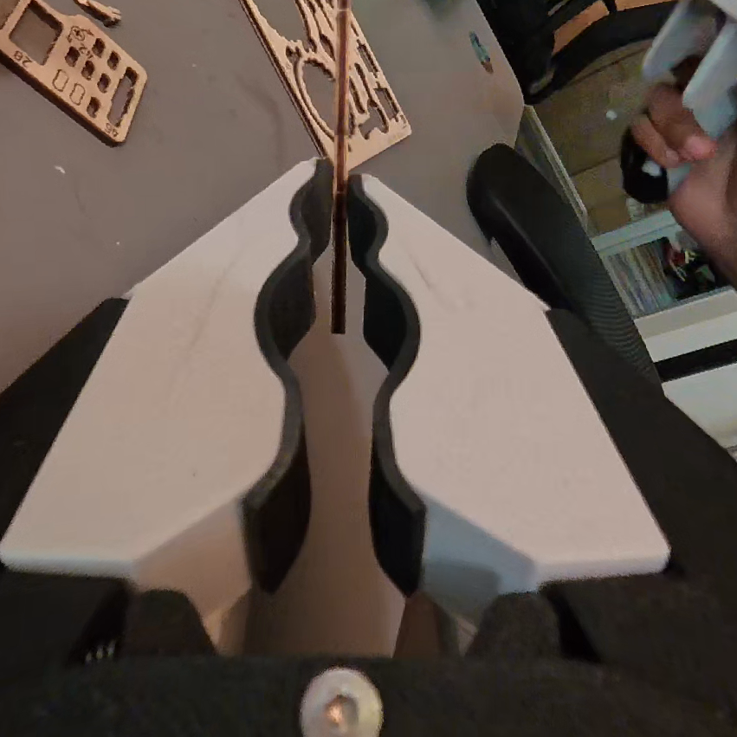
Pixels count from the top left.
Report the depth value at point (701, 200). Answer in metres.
0.388 m.
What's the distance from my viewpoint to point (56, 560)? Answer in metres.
0.068 m.
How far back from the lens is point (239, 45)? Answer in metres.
0.213 m.
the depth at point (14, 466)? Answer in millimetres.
75 mm.
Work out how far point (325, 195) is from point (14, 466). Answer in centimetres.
7.2 cm.
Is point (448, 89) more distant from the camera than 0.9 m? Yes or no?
No.
